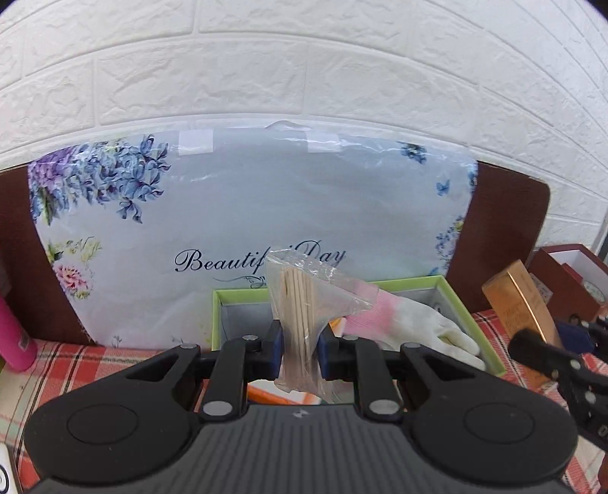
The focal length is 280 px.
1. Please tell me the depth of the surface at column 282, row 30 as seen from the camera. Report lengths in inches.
The surface at column 282, row 30 sits about 7.2 in away.
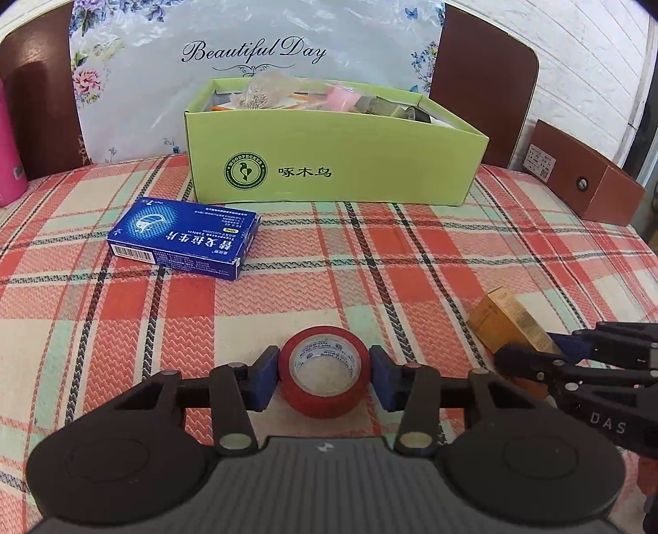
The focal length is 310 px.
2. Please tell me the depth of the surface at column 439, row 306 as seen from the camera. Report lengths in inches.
The surface at column 439, row 306 sits about 8.2 in away.
